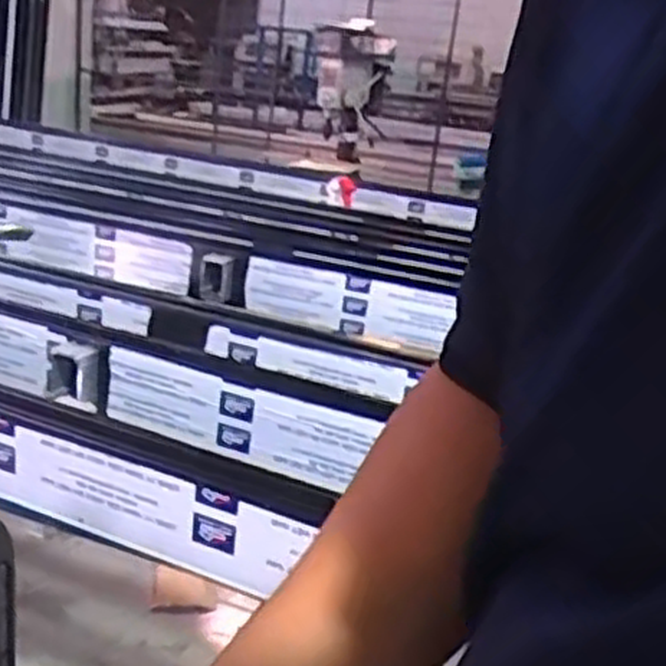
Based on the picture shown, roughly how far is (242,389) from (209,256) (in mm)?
619

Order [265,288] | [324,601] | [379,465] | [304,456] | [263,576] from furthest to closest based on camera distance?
[265,288]
[304,456]
[263,576]
[379,465]
[324,601]

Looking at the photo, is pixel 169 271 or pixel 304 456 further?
pixel 169 271

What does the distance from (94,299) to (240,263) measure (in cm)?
39.2

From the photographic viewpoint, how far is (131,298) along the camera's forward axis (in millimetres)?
1270

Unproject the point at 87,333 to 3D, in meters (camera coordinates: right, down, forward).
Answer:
(-0.308, 0.000, 1.098)

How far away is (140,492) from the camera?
0.79 metres

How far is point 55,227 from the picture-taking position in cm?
165.2

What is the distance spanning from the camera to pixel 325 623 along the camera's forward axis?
1.273 ft

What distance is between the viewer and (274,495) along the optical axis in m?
0.75

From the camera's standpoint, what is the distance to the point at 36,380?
1.12 metres

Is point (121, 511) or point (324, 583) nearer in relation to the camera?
point (324, 583)

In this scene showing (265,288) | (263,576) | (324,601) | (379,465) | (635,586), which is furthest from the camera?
(265,288)

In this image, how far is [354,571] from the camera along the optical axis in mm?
398

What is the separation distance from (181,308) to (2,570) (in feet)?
2.70

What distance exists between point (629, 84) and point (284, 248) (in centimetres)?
141.6

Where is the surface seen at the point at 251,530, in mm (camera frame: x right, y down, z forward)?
(-71, 169, 751)

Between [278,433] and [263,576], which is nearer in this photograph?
[263,576]

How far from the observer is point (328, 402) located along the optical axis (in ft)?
3.22

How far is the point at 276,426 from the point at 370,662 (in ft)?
2.00

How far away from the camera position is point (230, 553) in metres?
0.76

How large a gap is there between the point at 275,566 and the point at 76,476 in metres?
0.22

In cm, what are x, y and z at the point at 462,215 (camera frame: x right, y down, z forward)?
(33.1, -30.2, 238.9)
